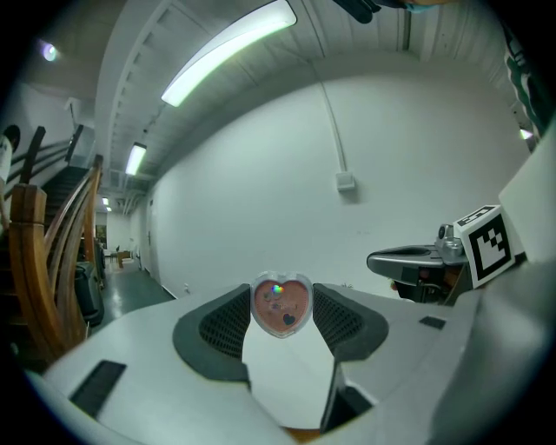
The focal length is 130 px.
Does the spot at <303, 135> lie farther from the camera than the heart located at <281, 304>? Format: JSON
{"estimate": true}

